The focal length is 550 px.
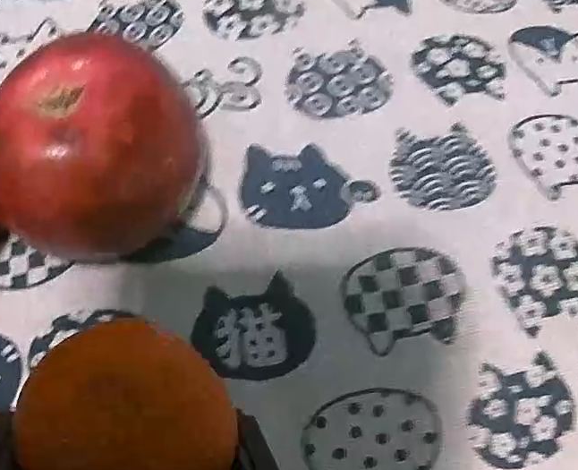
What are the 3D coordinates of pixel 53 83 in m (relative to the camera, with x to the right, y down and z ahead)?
(-0.062, -0.043, 0.138)

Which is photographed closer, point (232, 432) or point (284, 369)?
point (232, 432)

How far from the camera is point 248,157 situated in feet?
0.63

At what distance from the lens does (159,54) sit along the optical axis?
0.21 meters

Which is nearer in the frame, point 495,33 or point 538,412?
point 538,412

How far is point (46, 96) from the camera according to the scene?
137mm

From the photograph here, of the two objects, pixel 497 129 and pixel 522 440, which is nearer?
pixel 522 440

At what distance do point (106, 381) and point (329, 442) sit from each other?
0.09 m

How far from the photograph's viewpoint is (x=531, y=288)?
0.18 meters

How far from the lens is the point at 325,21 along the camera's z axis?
21.8 cm

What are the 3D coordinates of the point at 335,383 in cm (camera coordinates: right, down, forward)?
(1.5, 4.4, 16.4)

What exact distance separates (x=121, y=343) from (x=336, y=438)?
85mm

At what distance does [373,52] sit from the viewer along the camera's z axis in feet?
0.70

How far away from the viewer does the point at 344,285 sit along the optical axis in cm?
17.7

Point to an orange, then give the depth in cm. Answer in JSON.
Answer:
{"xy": [126, 425], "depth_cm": 8.7}

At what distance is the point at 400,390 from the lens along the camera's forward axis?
0.16 m

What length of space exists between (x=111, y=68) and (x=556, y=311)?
0.524ft

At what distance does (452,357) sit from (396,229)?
4.6cm
